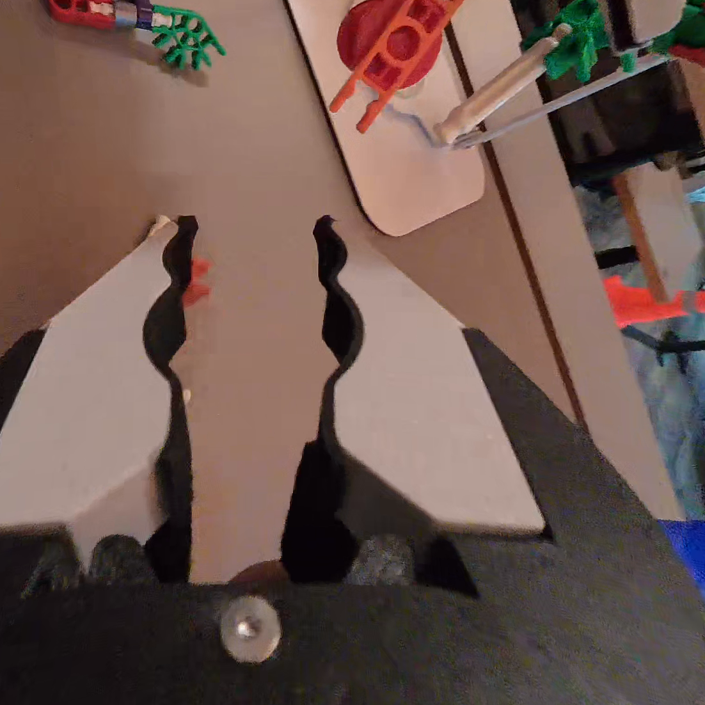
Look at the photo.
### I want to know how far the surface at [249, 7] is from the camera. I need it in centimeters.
About 24.0 cm

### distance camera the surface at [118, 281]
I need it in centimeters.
About 9.6 cm

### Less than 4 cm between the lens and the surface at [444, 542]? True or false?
False

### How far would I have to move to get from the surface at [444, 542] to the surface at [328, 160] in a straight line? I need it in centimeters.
About 24.5 cm

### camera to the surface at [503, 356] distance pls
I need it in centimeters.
About 9.5 cm

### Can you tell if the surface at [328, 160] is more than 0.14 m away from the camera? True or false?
True

